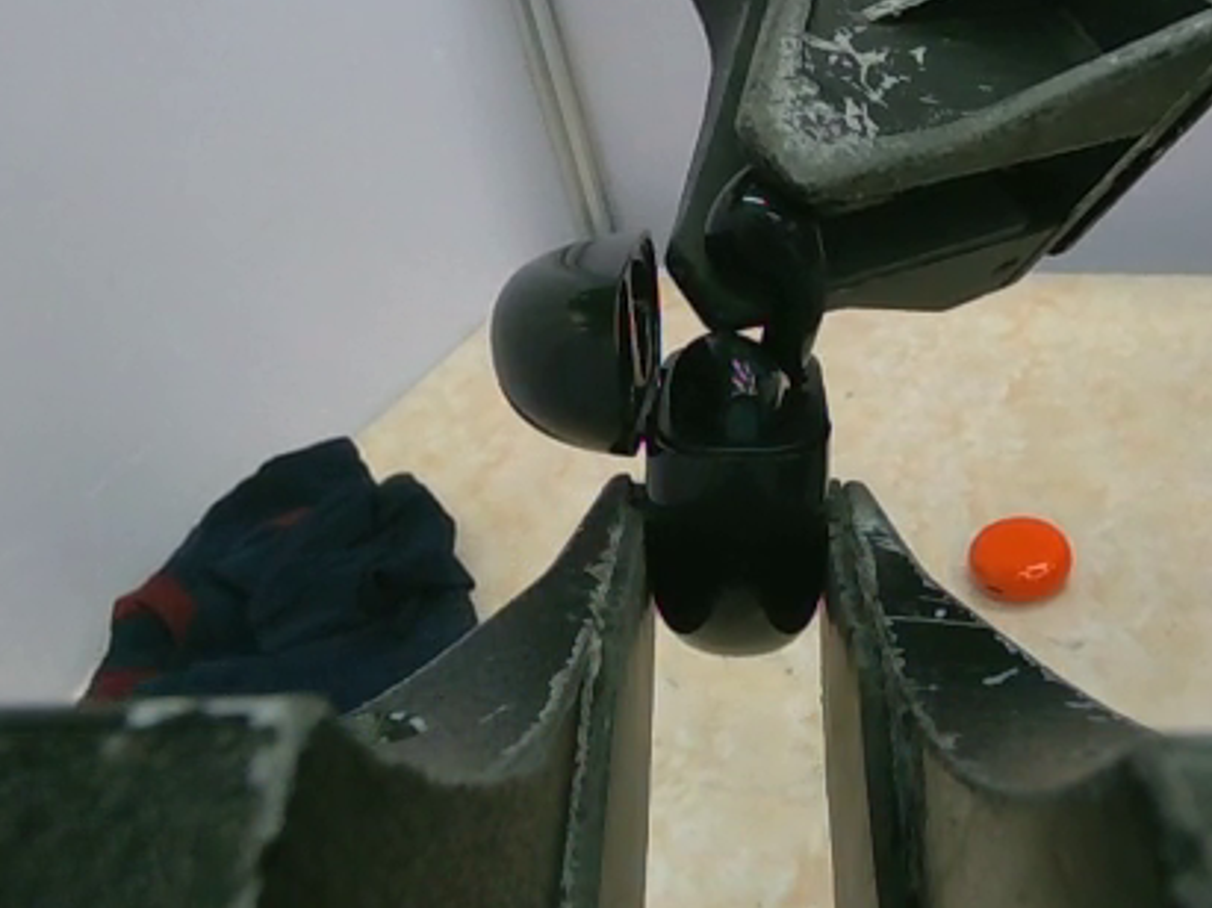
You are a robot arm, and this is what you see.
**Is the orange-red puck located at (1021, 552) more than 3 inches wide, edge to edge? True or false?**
False.

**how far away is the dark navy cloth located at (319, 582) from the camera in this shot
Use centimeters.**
58.7 centimeters.

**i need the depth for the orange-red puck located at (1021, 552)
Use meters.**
0.555 meters.

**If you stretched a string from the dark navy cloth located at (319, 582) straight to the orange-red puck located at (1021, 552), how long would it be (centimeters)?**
35.3 centimeters.

